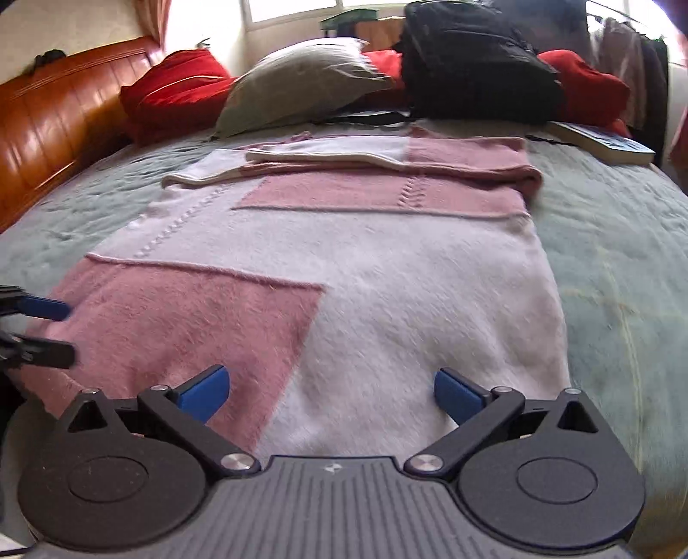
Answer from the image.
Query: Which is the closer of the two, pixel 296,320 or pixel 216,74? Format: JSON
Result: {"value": "pixel 296,320"}
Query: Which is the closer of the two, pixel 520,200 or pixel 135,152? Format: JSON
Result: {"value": "pixel 520,200"}
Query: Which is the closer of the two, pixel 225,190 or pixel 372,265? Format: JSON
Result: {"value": "pixel 372,265"}
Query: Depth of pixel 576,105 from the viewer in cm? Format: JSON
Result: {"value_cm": 54.5}
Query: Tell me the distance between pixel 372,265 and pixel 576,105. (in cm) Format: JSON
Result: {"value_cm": 85.3}
